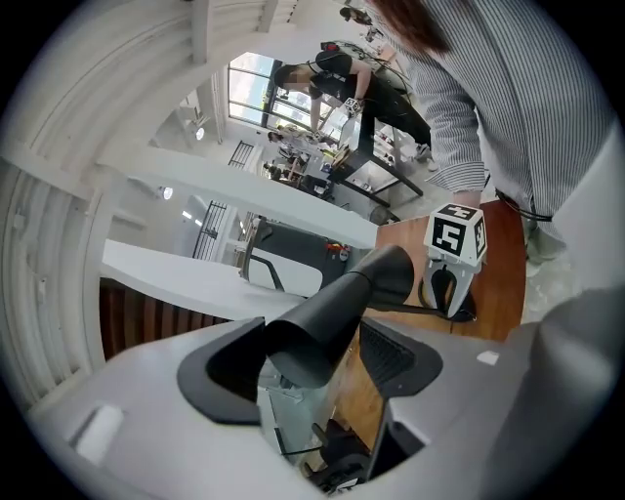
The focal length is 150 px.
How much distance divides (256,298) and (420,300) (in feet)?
4.771

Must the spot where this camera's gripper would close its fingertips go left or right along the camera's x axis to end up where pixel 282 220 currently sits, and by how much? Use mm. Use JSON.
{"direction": "left", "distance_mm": 237}

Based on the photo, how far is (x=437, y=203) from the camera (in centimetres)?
105.4

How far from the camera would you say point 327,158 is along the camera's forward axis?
1316 mm

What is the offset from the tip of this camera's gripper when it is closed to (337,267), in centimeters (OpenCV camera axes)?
(27.4, 16.0, 148.2)

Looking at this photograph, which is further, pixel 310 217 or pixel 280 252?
pixel 280 252

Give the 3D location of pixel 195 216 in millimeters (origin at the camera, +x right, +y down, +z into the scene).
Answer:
(-5629, -1531, 6010)

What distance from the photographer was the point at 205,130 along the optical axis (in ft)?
17.695

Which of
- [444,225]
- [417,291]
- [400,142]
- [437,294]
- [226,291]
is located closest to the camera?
[444,225]

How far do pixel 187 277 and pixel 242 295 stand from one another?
0.654 meters

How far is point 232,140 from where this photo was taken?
6.633 m

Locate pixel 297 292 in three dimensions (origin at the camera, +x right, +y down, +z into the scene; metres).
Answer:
(-0.150, 0.471, 1.505)

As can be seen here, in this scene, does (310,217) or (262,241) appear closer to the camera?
(310,217)

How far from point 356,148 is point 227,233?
23.505 ft

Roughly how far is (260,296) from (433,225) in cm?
171.0

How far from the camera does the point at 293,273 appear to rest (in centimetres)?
145.1

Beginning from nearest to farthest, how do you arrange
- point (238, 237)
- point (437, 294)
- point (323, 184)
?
point (437, 294) → point (323, 184) → point (238, 237)

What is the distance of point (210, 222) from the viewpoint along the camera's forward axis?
628.9 cm

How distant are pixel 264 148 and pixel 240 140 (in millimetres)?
1477

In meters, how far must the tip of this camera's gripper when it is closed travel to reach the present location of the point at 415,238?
0.595

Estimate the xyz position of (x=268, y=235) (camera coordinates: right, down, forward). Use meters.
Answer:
(-0.413, -0.113, 1.360)

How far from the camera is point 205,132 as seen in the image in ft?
18.064

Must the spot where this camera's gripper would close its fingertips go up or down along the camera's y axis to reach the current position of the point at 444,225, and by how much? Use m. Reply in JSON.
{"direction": "up", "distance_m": 0.087}

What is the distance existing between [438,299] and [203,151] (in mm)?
9727

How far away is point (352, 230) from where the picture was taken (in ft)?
3.880

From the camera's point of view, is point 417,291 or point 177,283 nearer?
point 417,291

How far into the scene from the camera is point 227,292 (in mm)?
1328
